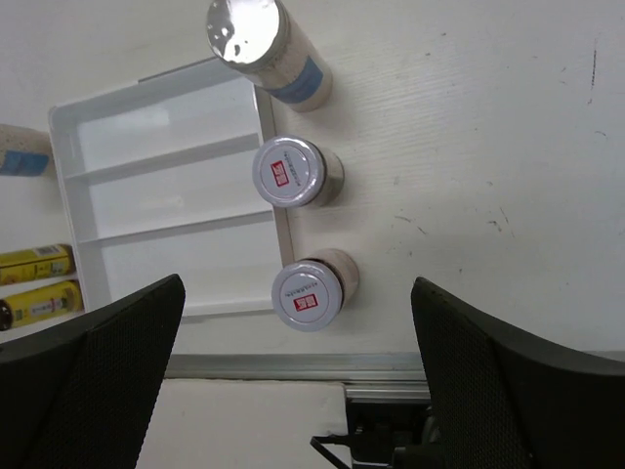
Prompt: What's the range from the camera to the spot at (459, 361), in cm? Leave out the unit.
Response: 10.0

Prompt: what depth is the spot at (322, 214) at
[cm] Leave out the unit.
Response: 41.5

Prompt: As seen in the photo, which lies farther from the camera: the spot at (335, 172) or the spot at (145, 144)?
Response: spot at (145, 144)

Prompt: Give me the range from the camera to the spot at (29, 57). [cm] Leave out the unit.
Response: 50.8

